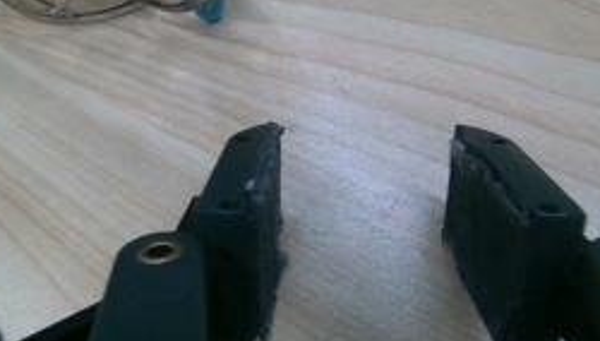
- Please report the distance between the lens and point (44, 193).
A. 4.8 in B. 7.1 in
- A
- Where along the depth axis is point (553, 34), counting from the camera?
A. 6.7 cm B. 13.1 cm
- B
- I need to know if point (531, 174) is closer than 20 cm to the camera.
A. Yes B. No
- A
